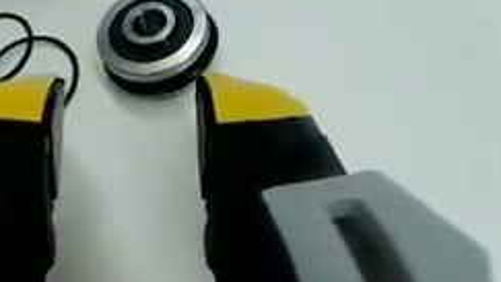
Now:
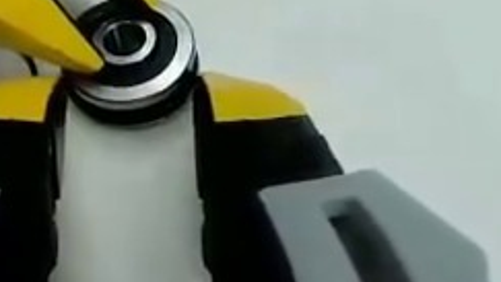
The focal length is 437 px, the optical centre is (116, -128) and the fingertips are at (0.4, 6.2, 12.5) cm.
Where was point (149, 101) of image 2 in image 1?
[173, 72]
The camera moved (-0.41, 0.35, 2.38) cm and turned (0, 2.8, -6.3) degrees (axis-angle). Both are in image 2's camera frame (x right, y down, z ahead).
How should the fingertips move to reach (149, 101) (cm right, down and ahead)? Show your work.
Same point in image 1: (173, 72)
Lens distortion: too large to triangulate
Estimated depth ≈ 10.9 cm
Right of the camera ≈ 0.9 cm
Down from the camera ≈ 6.3 cm
From the fingertips = (right, down, depth) − fingertips = (0.9, 6.3, 10.9) − (0.4, 6.2, 12.5) = (0.5, 0.1, -1.6) cm
Would closing now pinch that exact spot? yes
